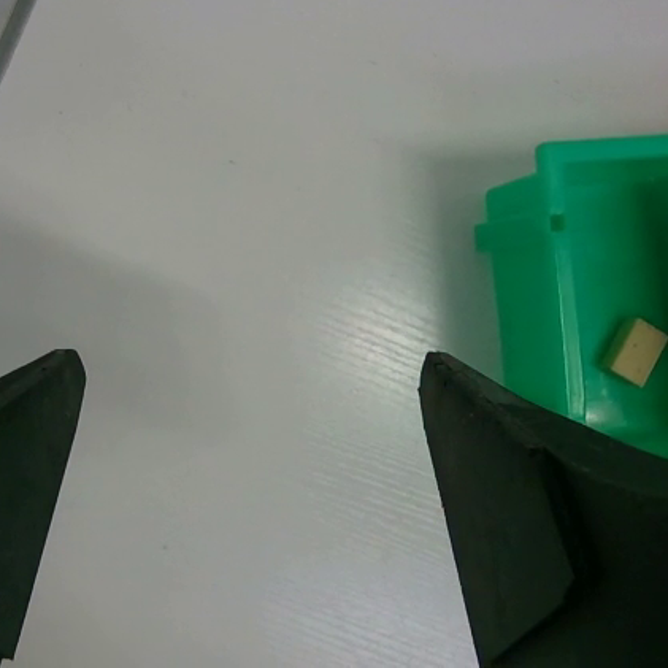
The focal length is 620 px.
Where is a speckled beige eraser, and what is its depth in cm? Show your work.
Position in the image: (637, 346)
Opposite edges: (621, 377), (649, 324)
Apparent span = √((649 − 621)² + (377 − 324)²) = 60 px
True span ≈ 3.2 cm
Depth = focal length × true span / apparent span = 620 × 3.2 / 60 = 33.1 cm
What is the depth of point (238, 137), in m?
0.326
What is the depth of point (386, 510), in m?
0.326
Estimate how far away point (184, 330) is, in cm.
32.1
